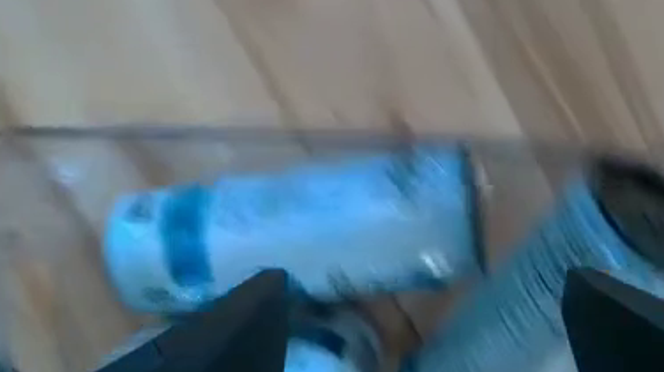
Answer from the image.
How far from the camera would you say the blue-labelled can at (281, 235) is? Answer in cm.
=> Approximately 22.0 centimeters.
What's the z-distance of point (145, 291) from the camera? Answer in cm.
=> Approximately 24.2 centimeters.
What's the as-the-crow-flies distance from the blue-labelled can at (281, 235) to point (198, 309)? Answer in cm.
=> Approximately 5.5 centimeters.
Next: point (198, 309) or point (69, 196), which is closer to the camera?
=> Point (198, 309).
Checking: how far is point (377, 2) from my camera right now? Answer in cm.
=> Approximately 25.3 centimeters.
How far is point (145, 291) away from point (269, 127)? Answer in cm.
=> Approximately 9.3 centimeters.
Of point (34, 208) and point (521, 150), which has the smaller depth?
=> Point (521, 150).
